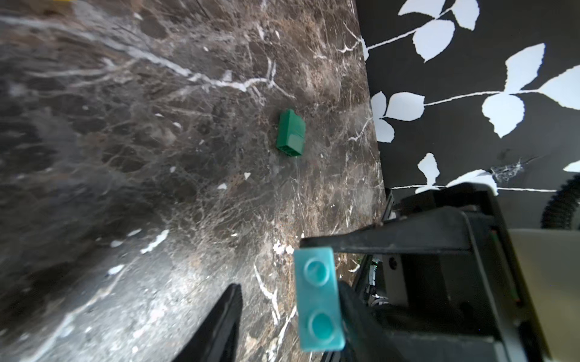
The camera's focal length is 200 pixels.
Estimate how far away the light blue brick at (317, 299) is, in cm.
7.3
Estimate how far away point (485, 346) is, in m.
0.082
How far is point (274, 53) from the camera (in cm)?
23.4
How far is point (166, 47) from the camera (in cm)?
14.0
